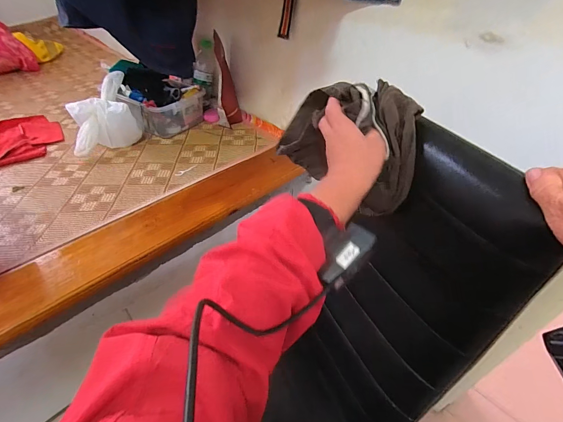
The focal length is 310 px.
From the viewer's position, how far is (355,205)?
360 millimetres

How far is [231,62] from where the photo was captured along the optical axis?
3.143 ft

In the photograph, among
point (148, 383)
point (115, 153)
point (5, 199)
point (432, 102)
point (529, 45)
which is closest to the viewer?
point (148, 383)

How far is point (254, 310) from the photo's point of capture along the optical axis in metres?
0.262

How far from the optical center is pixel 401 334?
46.7 cm

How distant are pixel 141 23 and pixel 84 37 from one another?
45.32 inches

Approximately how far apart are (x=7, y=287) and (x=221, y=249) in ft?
1.535

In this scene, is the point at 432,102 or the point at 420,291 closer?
the point at 420,291

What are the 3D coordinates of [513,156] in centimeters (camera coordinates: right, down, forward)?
(39.6, -9.2, 54.2)

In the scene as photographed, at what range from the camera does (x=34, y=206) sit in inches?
26.69

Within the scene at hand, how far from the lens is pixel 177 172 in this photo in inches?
31.02

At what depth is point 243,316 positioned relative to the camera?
10.07 inches

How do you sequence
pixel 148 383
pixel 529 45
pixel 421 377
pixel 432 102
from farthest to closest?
pixel 432 102
pixel 529 45
pixel 421 377
pixel 148 383

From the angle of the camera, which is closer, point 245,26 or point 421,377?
point 421,377

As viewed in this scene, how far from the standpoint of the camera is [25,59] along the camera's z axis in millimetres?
1227

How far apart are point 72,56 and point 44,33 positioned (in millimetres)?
383

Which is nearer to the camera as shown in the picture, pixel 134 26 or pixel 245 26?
pixel 134 26

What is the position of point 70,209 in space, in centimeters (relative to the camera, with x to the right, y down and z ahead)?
(-47.0, -0.2, 67.2)

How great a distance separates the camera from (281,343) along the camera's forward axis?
30.8cm

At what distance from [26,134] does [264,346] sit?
98.5cm

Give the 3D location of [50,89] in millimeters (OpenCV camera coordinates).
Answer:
(-866, -455, 1142)

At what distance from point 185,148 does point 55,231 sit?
0.386m

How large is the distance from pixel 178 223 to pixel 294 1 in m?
0.562
